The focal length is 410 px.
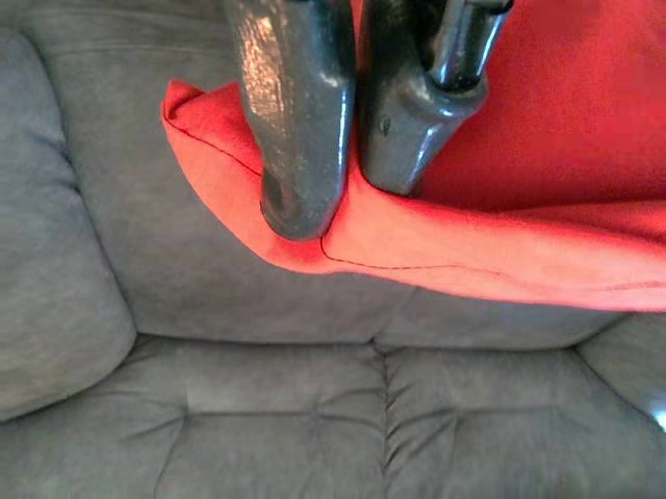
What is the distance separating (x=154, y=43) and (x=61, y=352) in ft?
1.475

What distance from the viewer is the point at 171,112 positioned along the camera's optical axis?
0.336 ft

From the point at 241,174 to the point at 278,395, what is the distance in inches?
29.01

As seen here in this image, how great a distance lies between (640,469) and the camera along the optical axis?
2.842 ft

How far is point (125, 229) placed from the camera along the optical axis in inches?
19.56

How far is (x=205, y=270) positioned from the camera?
0.568 metres

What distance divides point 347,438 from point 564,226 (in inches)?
31.39

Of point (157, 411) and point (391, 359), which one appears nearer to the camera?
point (157, 411)

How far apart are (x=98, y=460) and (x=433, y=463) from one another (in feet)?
1.954

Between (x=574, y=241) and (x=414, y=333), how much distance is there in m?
0.769

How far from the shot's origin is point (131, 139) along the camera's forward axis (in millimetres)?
418

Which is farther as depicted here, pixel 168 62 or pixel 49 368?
pixel 49 368

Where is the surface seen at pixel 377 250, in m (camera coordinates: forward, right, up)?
(0.083, 0.008, -0.001)

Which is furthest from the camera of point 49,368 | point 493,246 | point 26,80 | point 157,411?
point 157,411

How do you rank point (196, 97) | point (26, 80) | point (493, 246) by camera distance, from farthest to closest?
point (26, 80) → point (196, 97) → point (493, 246)

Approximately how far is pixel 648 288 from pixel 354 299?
602mm

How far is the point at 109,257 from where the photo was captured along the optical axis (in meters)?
0.541

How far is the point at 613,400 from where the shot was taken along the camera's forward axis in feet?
2.938

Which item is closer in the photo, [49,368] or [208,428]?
[49,368]

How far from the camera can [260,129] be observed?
0.061 meters

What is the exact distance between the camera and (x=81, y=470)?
0.636 m

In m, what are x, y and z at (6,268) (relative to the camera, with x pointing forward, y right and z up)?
(0.429, -0.348, -0.024)

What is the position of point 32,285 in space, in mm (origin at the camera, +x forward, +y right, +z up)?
(465, -347, -45)
